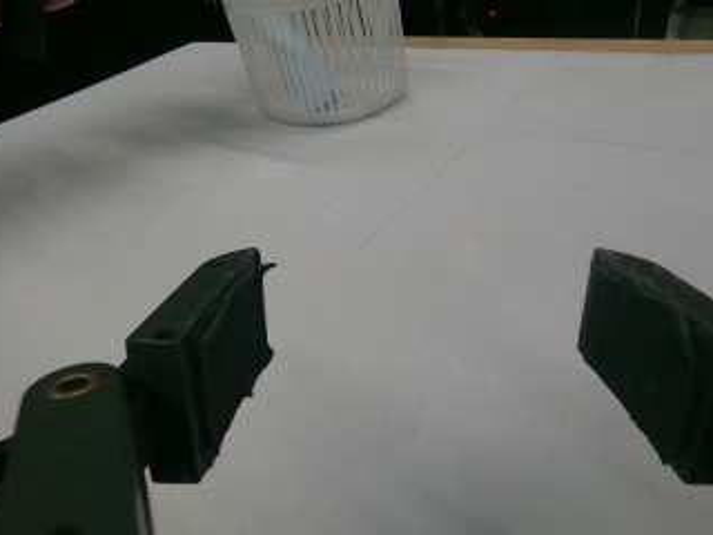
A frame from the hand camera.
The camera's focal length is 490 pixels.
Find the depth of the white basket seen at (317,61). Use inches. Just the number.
13.0

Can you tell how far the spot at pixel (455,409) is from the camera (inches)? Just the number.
6.3

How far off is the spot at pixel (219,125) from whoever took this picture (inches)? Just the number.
15.8

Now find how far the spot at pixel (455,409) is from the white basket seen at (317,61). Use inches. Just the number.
10.2

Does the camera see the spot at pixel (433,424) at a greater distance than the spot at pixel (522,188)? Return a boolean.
False

